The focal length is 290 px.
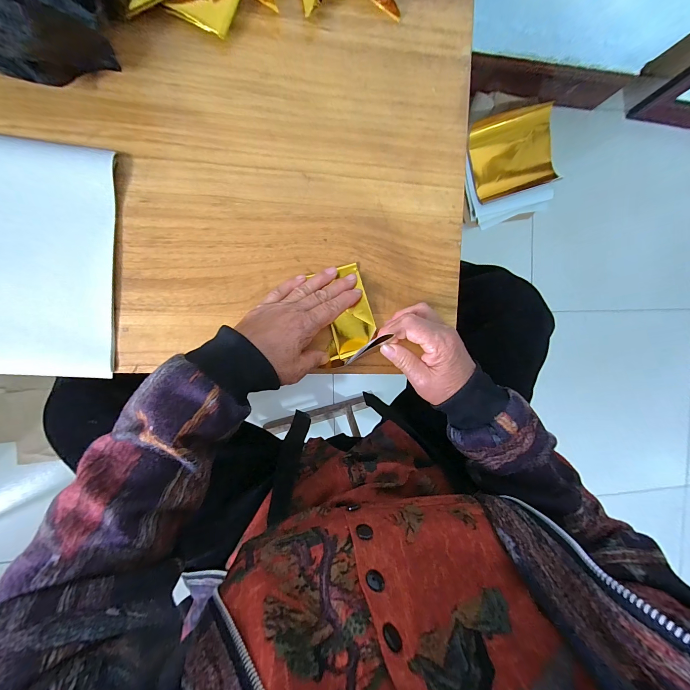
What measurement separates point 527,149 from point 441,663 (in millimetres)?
1059

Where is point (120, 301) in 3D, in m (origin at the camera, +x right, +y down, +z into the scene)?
(-0.227, -0.044, 0.297)

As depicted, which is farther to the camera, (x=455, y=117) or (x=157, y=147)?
(x=455, y=117)

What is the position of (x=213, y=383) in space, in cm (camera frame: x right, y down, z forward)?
(-10.2, 3.0, 22.7)

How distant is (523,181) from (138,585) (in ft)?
3.581

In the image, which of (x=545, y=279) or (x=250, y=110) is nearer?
(x=250, y=110)

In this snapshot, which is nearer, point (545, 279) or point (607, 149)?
point (607, 149)

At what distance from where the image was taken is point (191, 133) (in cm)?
30.0

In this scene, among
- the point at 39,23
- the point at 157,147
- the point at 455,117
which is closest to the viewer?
the point at 39,23

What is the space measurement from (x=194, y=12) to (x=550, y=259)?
1.513m

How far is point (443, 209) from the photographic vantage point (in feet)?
1.111

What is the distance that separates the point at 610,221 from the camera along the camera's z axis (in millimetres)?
1112

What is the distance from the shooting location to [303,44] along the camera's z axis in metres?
0.308

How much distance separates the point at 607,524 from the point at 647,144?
119.1cm

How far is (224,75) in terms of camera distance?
299 mm

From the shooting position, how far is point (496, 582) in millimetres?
186

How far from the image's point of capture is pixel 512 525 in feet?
0.685

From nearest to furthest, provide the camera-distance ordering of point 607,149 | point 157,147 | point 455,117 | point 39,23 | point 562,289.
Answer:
point 39,23, point 157,147, point 455,117, point 607,149, point 562,289

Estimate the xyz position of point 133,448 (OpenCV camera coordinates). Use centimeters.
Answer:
(-15.5, 7.6, 21.6)

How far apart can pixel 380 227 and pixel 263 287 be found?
0.483ft

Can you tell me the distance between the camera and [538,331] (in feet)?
1.289

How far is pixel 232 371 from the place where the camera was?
23.7 cm

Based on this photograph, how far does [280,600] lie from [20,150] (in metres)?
0.445
